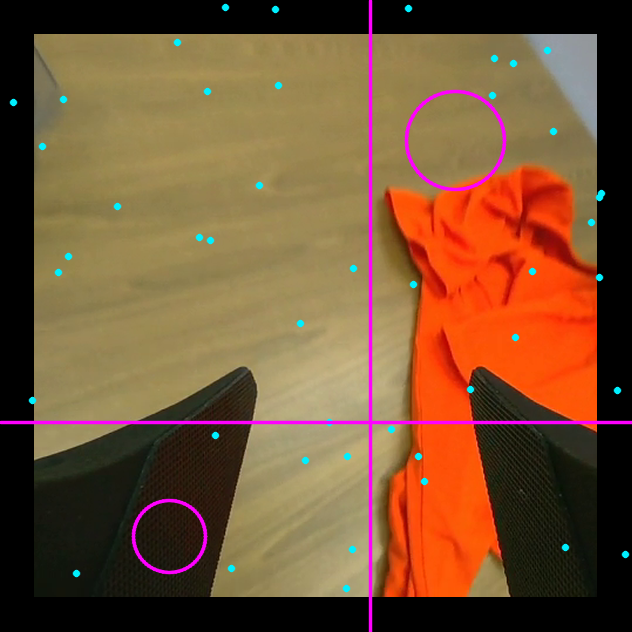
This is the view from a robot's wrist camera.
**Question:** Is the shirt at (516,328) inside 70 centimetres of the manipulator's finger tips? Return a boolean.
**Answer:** True

